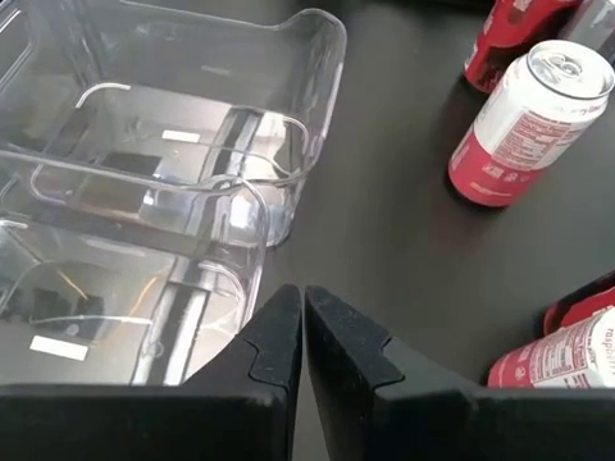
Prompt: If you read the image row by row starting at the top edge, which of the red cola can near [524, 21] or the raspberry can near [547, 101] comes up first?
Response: the red cola can

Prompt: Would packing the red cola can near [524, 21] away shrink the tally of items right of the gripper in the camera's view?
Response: yes

